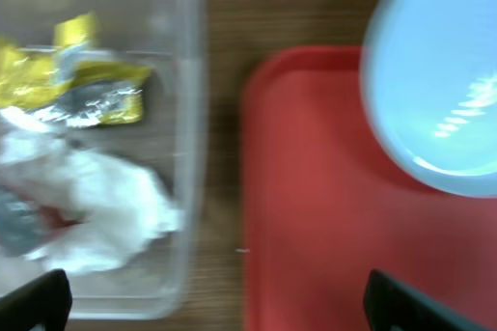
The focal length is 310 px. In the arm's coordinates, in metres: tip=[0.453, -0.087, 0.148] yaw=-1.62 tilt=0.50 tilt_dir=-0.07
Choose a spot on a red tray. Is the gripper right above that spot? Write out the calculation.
Red tray: at (345, 218)
Going straight down, the gripper lands at: (216, 224)
Error right in the image ~ 0.103 m
Error up in the image ~ 0.006 m
Image right, in the arm's axes = (cos(yaw), sin(yaw)) = (cos(-1.62), sin(-1.62)) = (-0.049, -0.999)
Image up, in the arm's axes = (-sin(yaw), cos(yaw)) = (0.999, -0.049)
Move = error right * image right + error up * image up = 0.103 * (-0.049, -0.999) + 0.006 * (0.999, -0.049) = (0.001, -0.103) m
Target = tip + move = (0.453, -0.087) + (0.001, -0.103) = (0.454, -0.190) m
Length of the move = sqrt(0.001**2 + (-0.103)**2) = 0.103 m
Lined up (within 0.02 m)? 0.103 >= 0.02, so no
